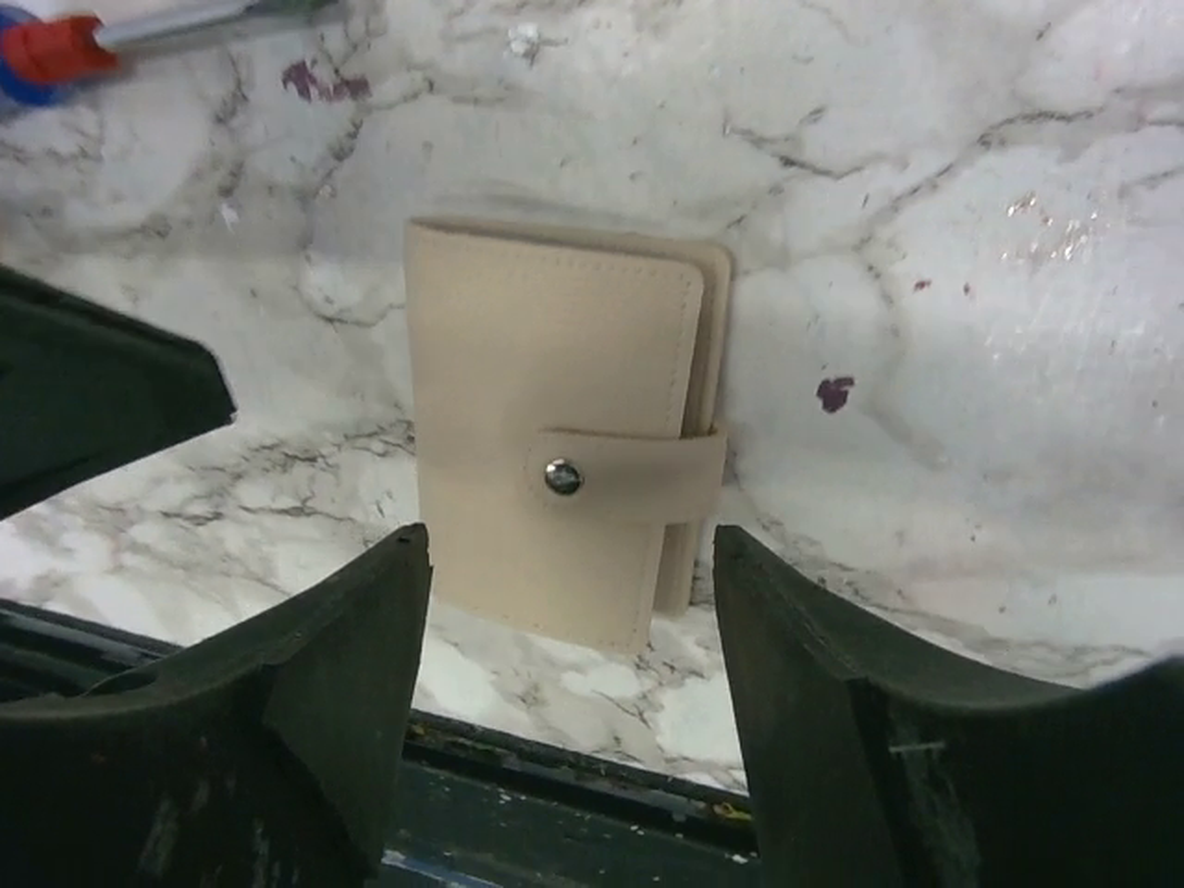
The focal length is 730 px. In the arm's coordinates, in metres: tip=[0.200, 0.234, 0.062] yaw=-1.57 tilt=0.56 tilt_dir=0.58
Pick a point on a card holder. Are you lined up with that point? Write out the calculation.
Card holder: at (555, 444)
Going straight down, the gripper lands at: (614, 484)
Gap right in the picture ~ -0.015 m
Gap up in the picture ~ 0.009 m
Picture right, in the arm's axes = (cos(yaw), sin(yaw)) = (cos(-1.57), sin(-1.57)) = (0.001, -1.000)
Picture up, in the arm's axes = (-sin(yaw), cos(yaw)) = (1.000, 0.001)
Move = gap right * picture right + gap up * picture up = -0.015 * (0.001, -1.000) + 0.009 * (1.000, 0.001) = (0.009, 0.015) m
Target = tip + move = (0.200, 0.234) + (0.009, 0.015) = (0.209, 0.249) m
Distance to move = sqrt(0.009**2 + 0.015**2) = 0.017 m
Lined up (within 0.02 m)? 0.017 < 0.02, so yes
